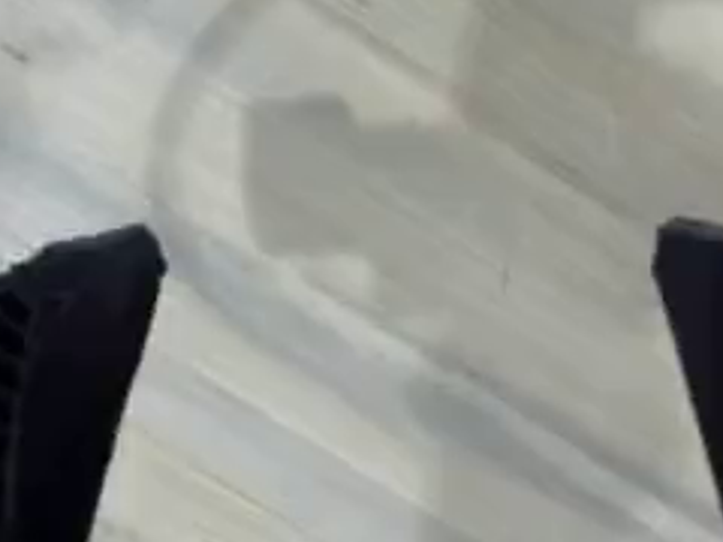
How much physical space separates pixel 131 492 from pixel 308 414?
3.19 inches

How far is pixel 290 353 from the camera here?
0.44 metres

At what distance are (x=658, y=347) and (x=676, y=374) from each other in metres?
0.01

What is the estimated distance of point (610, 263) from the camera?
16.92 inches

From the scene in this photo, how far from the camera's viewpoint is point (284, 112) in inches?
16.24

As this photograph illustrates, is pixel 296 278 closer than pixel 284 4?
No

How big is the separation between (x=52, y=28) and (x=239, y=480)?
0.20 m

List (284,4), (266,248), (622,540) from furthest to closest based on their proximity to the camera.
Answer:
(622,540)
(266,248)
(284,4)

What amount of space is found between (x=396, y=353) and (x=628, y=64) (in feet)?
0.47

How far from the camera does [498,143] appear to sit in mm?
415

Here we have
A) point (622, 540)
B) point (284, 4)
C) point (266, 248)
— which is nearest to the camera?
point (284, 4)

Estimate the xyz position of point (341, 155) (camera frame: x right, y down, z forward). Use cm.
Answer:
(-0.7, -4.4, 41.7)

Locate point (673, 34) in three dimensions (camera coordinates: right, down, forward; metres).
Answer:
(0.116, -0.088, 0.401)

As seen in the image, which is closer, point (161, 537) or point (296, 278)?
point (296, 278)

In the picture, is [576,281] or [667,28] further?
[576,281]

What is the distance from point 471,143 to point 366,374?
10.3 cm

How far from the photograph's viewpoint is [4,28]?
40.4 cm

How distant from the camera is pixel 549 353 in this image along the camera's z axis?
0.44 meters

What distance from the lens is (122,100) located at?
41.1 cm

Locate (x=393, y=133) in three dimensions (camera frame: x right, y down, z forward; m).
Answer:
(0.012, -0.052, 0.414)

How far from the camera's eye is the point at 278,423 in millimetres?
453

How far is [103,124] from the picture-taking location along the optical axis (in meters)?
0.41

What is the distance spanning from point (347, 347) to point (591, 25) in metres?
0.16
